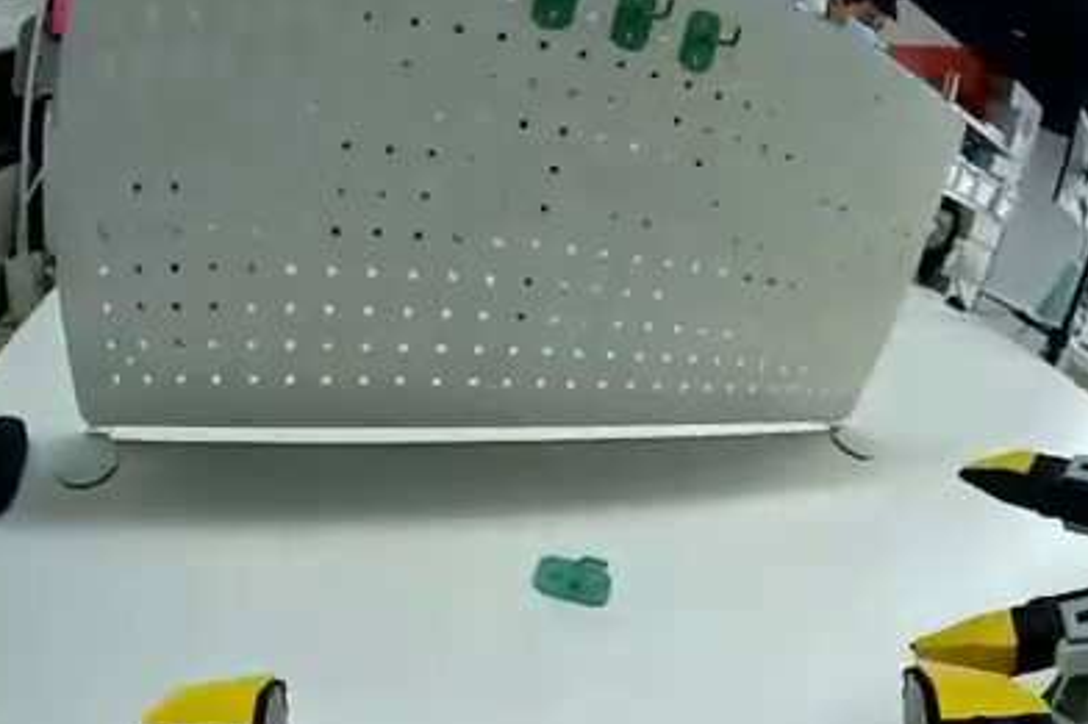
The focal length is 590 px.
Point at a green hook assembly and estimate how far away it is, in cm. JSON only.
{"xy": [575, 581], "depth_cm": 32.7}
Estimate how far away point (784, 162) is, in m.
0.404
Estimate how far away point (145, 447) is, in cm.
32.6
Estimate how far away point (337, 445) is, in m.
0.391
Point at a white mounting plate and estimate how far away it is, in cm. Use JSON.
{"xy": [392, 195], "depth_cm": 32.0}
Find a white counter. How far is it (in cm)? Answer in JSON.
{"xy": [337, 667], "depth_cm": 24.5}
